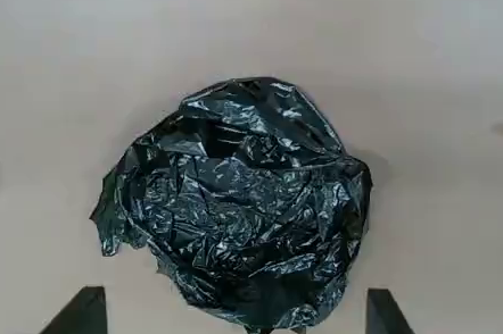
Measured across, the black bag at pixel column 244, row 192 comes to 33.9 centimetres.
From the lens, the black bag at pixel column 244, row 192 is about 63.9 centimetres away.
